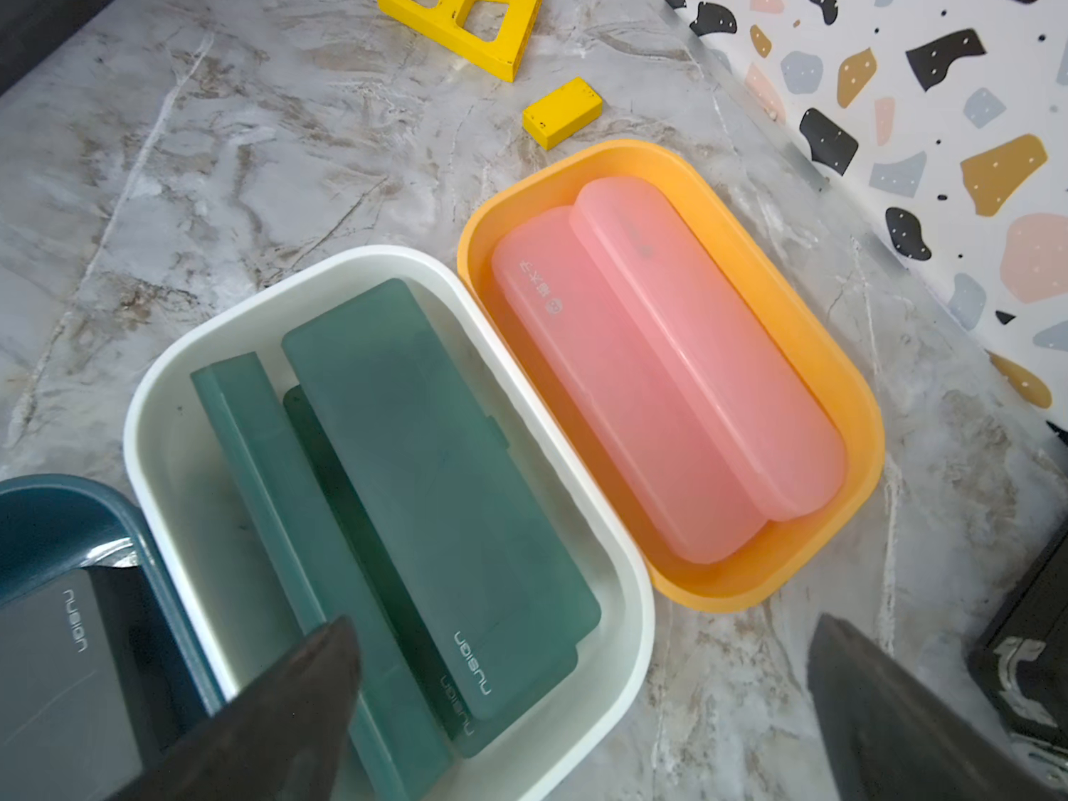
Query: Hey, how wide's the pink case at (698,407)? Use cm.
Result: 11.5 centimetres
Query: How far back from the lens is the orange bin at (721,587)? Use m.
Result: 0.234 metres
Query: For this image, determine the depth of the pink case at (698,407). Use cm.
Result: 25.9 centimetres
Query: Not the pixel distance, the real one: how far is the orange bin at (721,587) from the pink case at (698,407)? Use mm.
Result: 85 millimetres
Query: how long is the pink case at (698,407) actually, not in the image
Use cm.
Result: 20.2 centimetres
